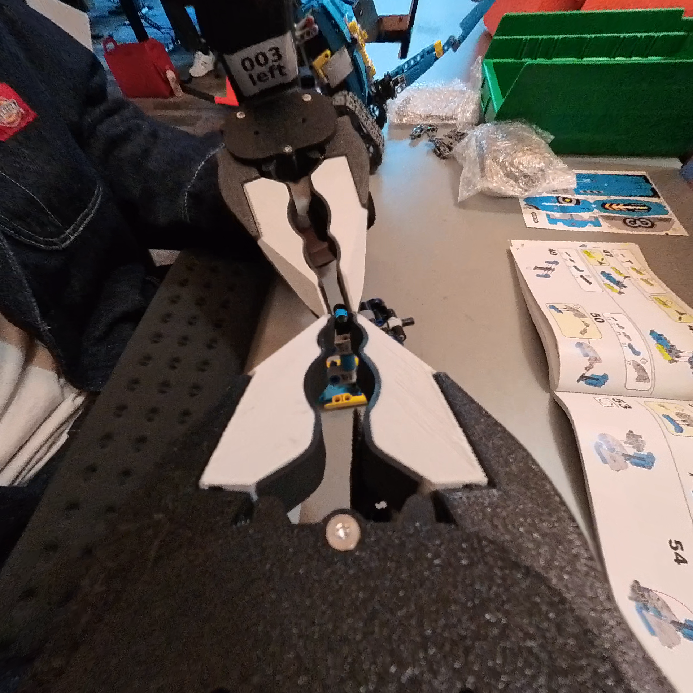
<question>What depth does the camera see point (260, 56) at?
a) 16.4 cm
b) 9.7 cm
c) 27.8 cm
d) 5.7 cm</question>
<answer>a</answer>
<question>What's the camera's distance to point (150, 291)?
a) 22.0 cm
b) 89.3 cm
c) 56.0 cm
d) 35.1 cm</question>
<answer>d</answer>
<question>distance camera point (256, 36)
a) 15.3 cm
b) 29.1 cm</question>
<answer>a</answer>
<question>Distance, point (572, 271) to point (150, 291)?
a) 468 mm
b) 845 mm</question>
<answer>a</answer>
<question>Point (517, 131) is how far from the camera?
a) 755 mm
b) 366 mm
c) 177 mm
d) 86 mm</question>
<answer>b</answer>
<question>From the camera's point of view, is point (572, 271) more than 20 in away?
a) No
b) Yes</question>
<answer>a</answer>
